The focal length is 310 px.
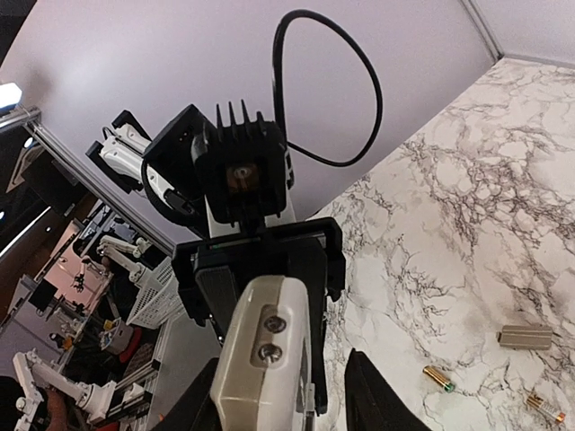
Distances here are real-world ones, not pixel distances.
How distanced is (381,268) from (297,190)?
0.357 meters

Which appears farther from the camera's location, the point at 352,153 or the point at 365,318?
the point at 352,153

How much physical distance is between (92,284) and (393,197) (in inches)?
150.33

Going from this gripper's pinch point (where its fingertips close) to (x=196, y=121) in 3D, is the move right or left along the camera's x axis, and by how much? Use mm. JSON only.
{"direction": "left", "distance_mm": 59}

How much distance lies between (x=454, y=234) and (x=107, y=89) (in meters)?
0.777

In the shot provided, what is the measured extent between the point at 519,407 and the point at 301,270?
0.848 ft

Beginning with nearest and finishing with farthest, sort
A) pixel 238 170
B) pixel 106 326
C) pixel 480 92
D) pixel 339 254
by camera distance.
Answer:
pixel 238 170 < pixel 339 254 < pixel 480 92 < pixel 106 326

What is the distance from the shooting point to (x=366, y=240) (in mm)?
532

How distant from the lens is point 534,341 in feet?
0.695

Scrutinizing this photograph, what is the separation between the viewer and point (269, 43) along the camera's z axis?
0.606 m

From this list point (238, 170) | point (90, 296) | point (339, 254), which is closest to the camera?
point (238, 170)

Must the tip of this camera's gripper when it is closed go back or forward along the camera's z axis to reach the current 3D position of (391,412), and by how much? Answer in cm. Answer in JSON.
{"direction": "back", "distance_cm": 3.5}

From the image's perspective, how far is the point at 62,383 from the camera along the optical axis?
0.694 metres

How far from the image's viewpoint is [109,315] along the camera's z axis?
9.633ft

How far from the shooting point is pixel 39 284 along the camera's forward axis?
2655mm

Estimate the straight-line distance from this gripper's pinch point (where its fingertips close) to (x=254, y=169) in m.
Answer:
0.078

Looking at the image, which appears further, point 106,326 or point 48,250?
point 48,250

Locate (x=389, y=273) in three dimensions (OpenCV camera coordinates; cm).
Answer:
(16.2, 8.9, 43.6)

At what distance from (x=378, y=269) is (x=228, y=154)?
1.308 ft

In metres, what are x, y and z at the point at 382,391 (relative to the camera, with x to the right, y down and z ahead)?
(0.026, 0.046, 0.068)

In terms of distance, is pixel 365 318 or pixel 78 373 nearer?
pixel 365 318

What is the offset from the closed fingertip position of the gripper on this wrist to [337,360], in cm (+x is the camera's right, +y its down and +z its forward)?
(7.7, 15.3, 29.8)

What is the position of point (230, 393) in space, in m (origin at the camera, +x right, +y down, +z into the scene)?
(-0.012, 0.043, 0.064)

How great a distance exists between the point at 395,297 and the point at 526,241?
192mm

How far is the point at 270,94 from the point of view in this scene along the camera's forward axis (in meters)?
0.660

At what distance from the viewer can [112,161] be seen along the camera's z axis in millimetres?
389

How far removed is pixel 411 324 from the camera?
0.348m
